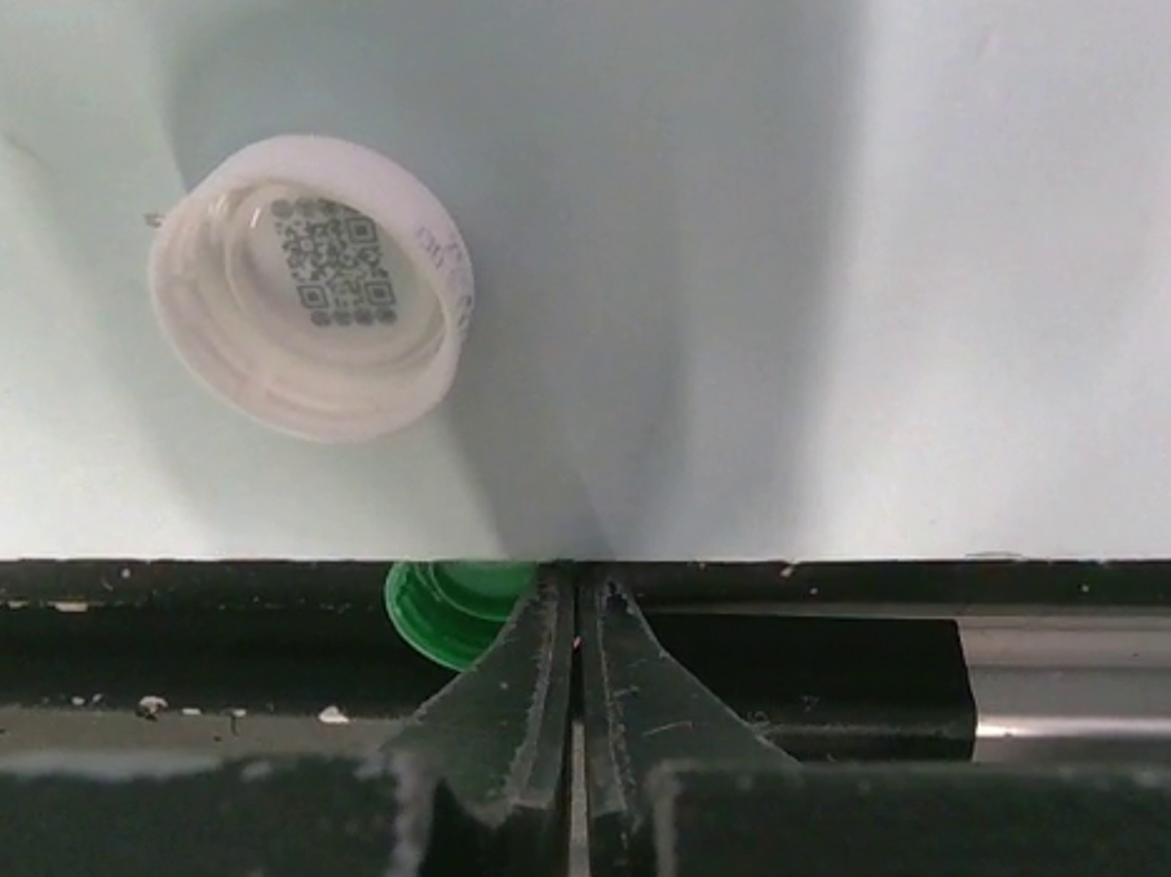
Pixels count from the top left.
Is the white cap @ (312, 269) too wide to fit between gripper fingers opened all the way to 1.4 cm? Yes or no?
yes
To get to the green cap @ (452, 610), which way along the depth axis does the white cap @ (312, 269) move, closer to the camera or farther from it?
farther
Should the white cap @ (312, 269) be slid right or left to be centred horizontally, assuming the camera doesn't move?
right
